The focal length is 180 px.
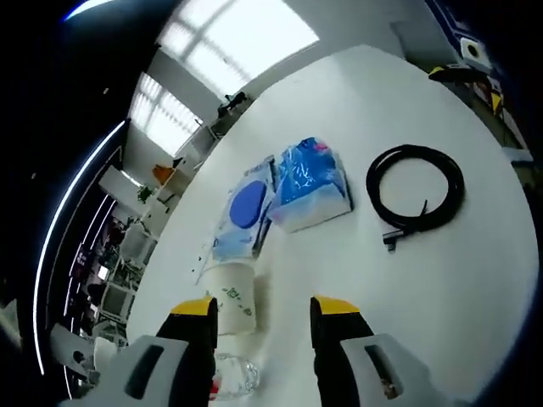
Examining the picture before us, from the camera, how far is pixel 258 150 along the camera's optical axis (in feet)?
1.758

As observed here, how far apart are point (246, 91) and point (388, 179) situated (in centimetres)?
257.5

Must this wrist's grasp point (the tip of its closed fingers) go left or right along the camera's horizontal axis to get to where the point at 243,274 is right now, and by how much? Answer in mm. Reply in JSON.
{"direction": "left", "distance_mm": 27}

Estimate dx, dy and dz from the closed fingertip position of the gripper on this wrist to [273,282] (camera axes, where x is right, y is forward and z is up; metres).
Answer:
(0.010, 0.103, -0.040)

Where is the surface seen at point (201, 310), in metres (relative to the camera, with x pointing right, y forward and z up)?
(-0.036, 0.084, -0.053)

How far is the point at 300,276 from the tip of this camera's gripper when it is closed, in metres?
0.096

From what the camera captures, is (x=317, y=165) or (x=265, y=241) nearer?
(x=317, y=165)

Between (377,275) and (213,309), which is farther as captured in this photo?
(377,275)

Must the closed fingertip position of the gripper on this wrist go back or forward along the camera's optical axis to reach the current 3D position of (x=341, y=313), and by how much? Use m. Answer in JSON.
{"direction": "back", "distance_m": 0.043}

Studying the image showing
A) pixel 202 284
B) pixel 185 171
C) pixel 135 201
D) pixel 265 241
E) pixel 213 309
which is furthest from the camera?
pixel 135 201

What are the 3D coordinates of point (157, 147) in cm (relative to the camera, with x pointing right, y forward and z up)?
(-273.4, 360.3, 168.2)

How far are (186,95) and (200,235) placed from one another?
301.1 cm

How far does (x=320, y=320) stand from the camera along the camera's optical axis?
0.257 feet

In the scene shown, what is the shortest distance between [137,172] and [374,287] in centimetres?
590.1

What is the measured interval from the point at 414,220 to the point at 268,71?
245.3cm

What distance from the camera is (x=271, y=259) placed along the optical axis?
9.93 inches

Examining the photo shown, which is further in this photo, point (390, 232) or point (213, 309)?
point (390, 232)

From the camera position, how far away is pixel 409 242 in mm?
140

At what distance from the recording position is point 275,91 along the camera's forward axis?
1.091 metres

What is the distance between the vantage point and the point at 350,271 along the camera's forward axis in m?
0.169

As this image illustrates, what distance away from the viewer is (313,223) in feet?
0.767

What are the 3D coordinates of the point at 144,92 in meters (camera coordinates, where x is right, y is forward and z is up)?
(-2.480, 2.322, 2.462)

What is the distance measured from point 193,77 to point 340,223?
3.042 m

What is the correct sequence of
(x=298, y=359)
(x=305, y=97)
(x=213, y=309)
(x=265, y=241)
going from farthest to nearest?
(x=305, y=97) → (x=265, y=241) → (x=298, y=359) → (x=213, y=309)

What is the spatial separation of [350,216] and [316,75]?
3.097 feet

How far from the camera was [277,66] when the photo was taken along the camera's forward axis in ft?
5.439

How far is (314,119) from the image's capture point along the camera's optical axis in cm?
42.1
